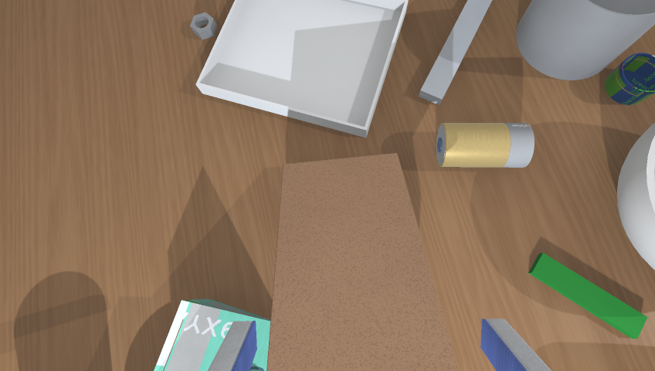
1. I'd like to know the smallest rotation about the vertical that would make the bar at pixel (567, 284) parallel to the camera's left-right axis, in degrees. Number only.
35
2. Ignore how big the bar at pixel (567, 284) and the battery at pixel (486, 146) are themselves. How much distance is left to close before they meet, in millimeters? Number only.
63
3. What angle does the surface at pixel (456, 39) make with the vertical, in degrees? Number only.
90
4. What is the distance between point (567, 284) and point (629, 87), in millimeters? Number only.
157
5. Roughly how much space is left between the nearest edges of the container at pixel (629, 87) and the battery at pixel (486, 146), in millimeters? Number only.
85
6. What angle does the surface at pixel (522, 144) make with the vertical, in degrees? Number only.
71
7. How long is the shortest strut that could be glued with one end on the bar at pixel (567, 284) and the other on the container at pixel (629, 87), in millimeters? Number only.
143
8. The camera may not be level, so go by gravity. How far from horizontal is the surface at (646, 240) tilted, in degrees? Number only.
82
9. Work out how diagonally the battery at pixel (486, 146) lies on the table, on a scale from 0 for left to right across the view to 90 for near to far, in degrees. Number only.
2
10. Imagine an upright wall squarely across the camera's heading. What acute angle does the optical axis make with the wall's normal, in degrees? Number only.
73
